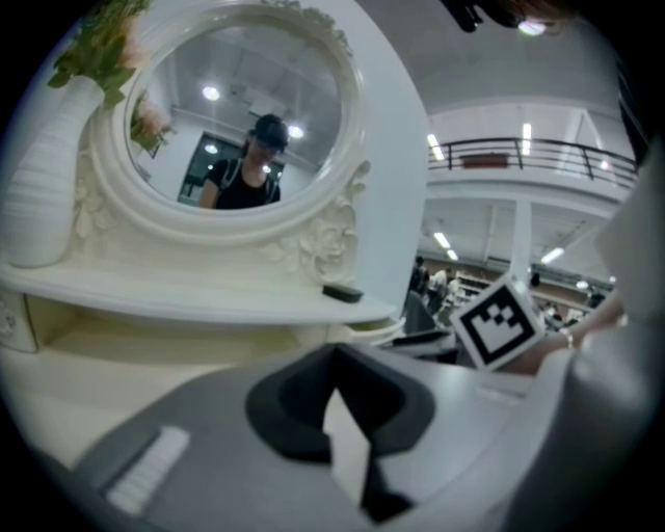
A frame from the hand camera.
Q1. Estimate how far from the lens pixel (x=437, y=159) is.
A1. 2353 mm from the camera.

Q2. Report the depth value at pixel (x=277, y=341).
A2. Depth: 247 mm.

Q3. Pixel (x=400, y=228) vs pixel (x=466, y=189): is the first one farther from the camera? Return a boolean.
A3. False

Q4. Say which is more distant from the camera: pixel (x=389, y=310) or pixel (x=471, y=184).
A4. Pixel (x=471, y=184) is more distant.

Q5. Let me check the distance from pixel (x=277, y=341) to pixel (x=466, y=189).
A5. Just about 3034 mm.

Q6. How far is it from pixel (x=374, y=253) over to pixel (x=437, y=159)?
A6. roughly 3357 mm

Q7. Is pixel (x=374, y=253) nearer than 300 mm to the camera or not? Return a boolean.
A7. False

